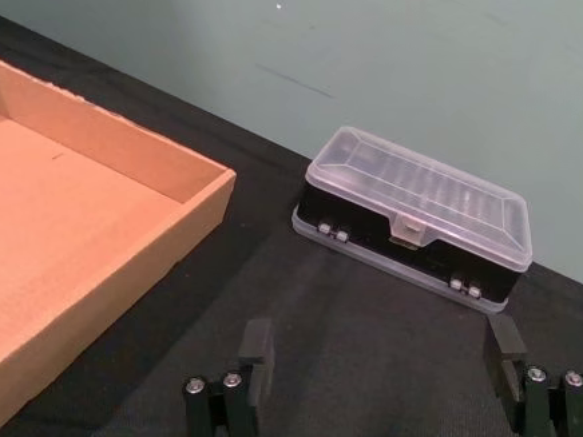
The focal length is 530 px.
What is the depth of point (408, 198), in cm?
34.7
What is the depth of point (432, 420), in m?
0.260
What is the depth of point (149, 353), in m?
0.243
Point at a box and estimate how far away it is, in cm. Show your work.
Location: (443, 229)
Edges: (306, 172), (528, 265)
Size in the image = √((528 − 306)² + (265 − 172)²) = 241 px
True size ≈ 14.9 cm
Distance = focal length × true size / size in the image = 530 × 14.9 / 241 = 32.8 cm
